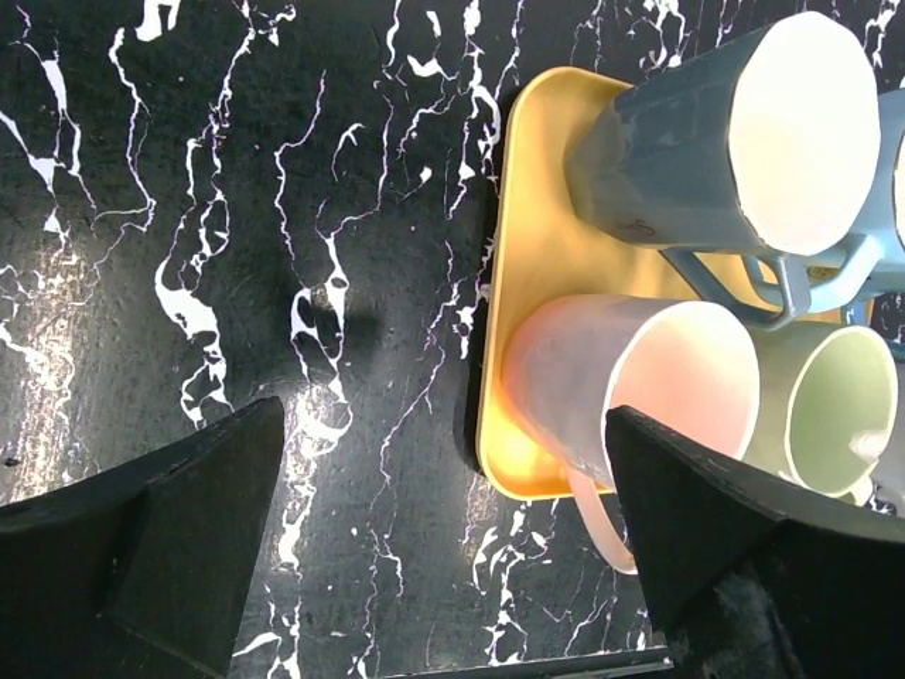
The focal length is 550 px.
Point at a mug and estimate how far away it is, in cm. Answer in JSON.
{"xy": [743, 152], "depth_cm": 18.5}
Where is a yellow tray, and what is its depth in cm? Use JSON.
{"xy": [552, 255], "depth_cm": 29.0}
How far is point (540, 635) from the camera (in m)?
0.328
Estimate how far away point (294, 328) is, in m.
0.245
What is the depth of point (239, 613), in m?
0.118
